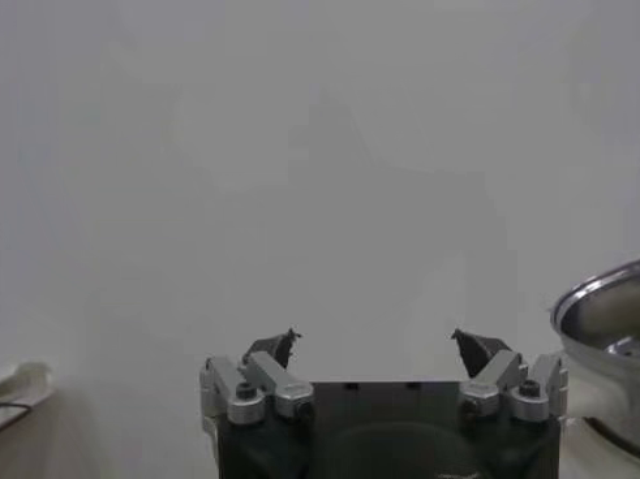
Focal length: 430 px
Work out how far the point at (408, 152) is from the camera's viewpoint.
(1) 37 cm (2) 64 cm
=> (2)
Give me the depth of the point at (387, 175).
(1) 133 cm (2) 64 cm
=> (2)
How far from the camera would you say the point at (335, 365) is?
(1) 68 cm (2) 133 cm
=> (1)
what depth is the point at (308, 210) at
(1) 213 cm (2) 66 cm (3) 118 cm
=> (2)
